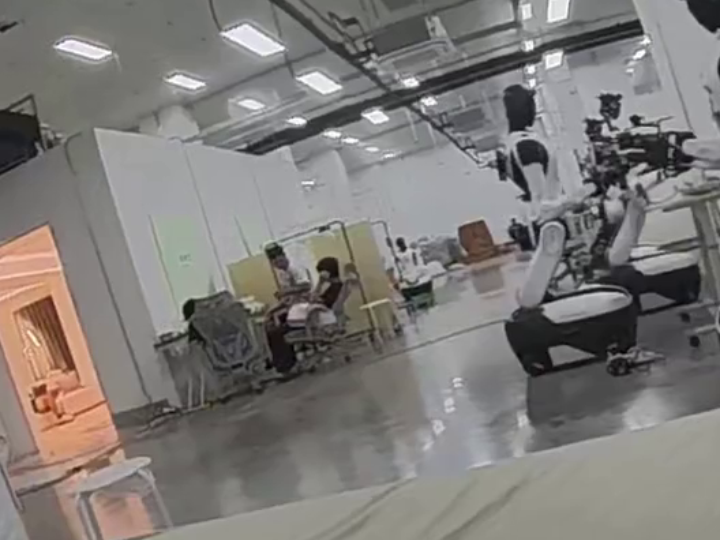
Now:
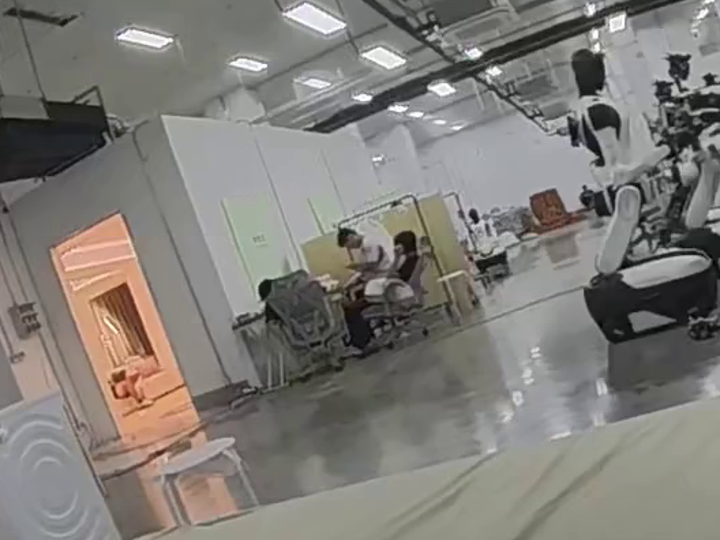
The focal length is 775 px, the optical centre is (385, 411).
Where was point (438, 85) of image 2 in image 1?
[372, 112]
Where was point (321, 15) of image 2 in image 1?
[259, 37]
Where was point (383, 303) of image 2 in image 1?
[306, 328]
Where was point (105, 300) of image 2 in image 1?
[29, 312]
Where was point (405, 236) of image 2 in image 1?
[329, 262]
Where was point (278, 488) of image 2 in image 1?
[195, 510]
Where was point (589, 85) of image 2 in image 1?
[520, 120]
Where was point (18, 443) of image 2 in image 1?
out of view
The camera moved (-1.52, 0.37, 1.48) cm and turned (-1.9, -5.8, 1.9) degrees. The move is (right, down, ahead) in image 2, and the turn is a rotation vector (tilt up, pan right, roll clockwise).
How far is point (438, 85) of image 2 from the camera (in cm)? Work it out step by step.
Same point in image 1: (372, 112)
Lens distortion: too large to triangulate
Estimated depth: about 794.0 cm
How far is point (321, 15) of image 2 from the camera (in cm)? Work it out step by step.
Same point in image 1: (259, 37)
Lens distortion: too large to triangulate
Estimated depth: about 775.6 cm
